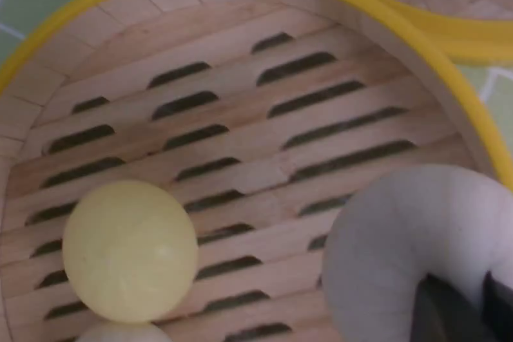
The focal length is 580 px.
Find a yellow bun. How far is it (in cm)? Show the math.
Pixel: (129, 240)
Opposite edges: (130, 180), (130, 322)
Span in the image = 322 - 180 = 142 px
True span ≈ 5.5 cm
Distance from the camera = focal length × true span / span in the image = 580 × 5.5 / 142 = 22.5 cm
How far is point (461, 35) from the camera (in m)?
0.25
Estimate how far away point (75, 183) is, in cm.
26.4
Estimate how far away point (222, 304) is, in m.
0.25
